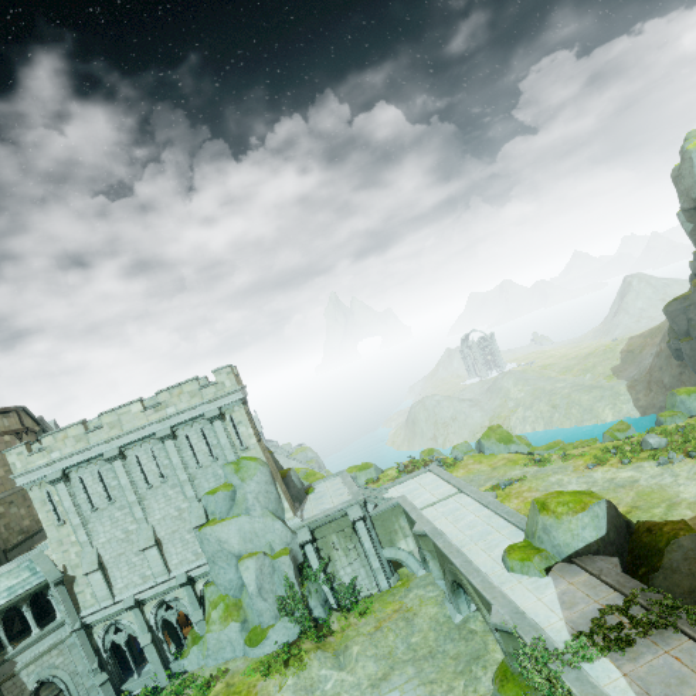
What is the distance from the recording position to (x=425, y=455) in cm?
5249

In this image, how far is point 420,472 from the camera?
32896mm

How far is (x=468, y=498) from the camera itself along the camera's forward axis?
25.8 m

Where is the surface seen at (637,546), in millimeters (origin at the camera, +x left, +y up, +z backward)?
(-10976, -7615, -16767)

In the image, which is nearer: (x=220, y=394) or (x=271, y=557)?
(x=271, y=557)

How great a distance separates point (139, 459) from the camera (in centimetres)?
2739

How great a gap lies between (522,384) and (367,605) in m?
60.5

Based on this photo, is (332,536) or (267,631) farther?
(332,536)

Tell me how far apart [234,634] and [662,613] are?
71.9ft

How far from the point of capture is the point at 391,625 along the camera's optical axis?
2408 centimetres

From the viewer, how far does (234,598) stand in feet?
86.0

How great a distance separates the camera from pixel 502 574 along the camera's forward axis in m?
17.4

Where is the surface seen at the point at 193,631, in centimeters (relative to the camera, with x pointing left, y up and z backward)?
(980, -1810, -2761)

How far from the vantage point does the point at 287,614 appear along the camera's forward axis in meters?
25.0

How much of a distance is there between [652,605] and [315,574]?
19.3m

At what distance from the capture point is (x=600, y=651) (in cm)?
1202

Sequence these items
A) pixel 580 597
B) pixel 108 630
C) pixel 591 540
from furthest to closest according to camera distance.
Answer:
pixel 108 630, pixel 591 540, pixel 580 597

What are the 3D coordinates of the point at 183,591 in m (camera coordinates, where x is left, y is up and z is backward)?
(10.08, -15.07, -26.84)

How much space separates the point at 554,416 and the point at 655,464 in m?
39.6

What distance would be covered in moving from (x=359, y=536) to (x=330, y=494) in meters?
4.56

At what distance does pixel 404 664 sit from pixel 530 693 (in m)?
9.27

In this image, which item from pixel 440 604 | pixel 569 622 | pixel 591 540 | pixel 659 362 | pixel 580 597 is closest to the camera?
pixel 569 622

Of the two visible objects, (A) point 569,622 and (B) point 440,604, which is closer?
(A) point 569,622
